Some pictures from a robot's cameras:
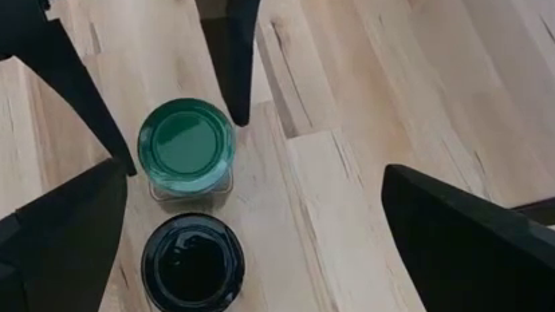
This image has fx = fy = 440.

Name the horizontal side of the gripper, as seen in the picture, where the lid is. left
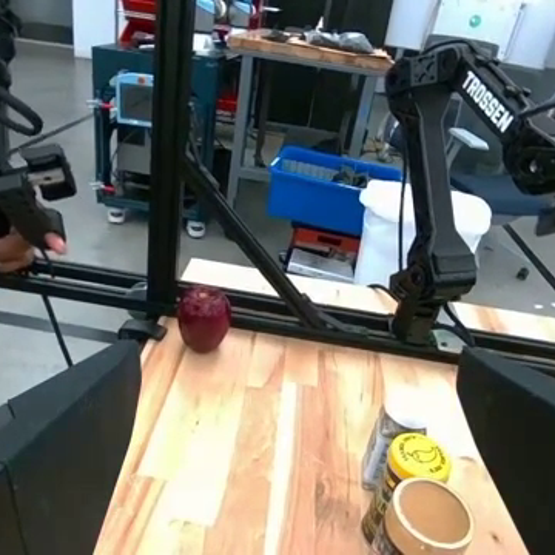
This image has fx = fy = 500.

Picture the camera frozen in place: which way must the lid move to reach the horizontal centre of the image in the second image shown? left
